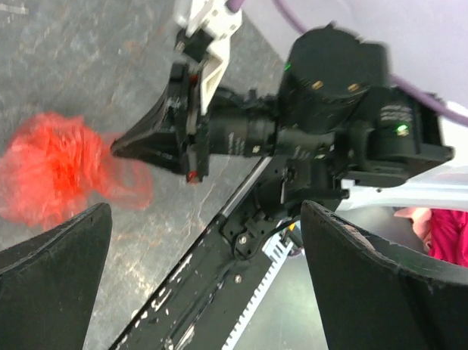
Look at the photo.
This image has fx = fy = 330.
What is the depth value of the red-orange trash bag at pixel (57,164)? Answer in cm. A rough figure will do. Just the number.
32

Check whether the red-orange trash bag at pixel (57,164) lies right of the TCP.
No

